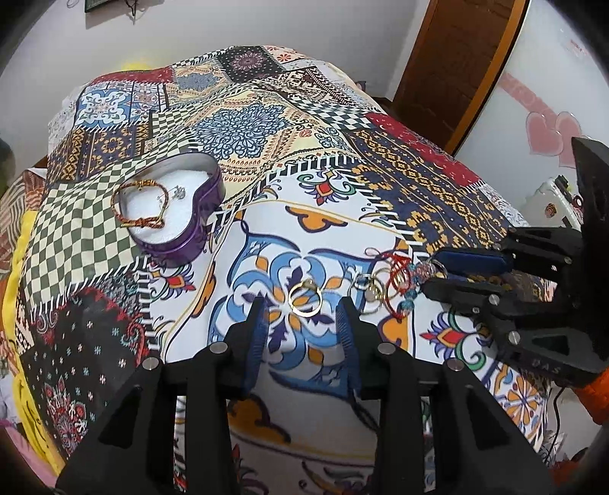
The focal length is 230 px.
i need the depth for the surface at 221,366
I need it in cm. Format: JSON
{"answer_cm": 7}
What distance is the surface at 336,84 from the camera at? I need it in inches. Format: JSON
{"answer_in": 20}
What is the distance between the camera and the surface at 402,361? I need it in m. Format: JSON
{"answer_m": 0.07}
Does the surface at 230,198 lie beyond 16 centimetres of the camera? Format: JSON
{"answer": true}
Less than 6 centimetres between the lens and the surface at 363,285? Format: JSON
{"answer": false}
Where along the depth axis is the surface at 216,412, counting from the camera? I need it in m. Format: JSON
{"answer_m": 0.05}
